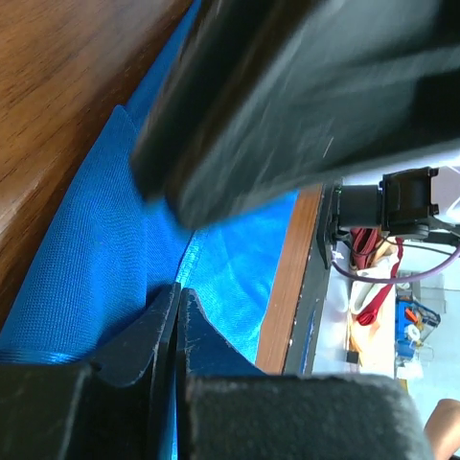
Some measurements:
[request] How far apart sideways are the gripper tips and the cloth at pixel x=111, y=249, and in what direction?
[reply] 1.8 cm left.
